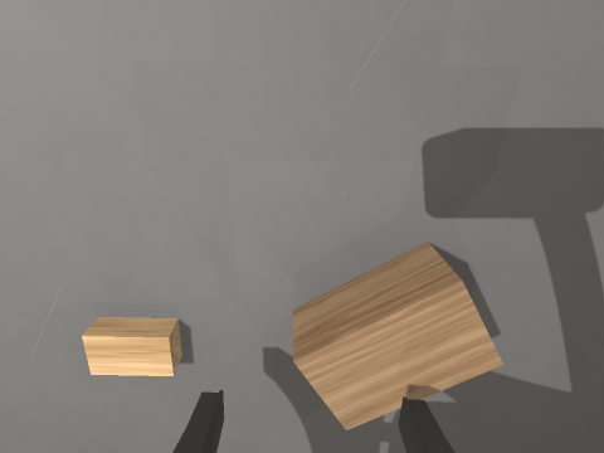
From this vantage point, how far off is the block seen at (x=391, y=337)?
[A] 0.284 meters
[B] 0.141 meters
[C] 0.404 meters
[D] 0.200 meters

[B] 0.141 meters

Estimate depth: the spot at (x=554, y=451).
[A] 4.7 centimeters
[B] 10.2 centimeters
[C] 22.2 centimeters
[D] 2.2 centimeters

[C] 22.2 centimeters

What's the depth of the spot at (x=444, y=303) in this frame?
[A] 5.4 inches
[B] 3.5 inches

[A] 5.4 inches

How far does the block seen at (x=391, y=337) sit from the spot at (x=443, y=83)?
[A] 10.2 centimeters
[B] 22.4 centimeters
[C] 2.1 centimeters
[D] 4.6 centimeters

[A] 10.2 centimeters

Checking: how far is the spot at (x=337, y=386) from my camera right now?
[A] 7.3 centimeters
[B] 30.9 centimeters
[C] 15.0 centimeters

[C] 15.0 centimeters

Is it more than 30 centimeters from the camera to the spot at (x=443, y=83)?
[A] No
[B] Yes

[A] No

